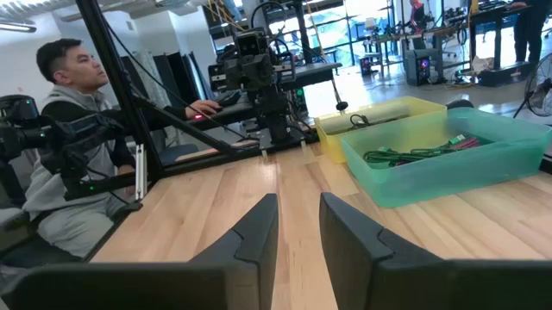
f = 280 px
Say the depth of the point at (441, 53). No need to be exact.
432 centimeters
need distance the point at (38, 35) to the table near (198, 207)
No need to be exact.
549 centimeters
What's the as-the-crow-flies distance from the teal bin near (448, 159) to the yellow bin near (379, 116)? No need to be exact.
39 centimeters
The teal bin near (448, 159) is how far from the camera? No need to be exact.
37 centimeters
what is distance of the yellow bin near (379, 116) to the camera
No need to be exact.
74 centimeters
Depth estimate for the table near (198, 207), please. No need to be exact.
56 centimeters
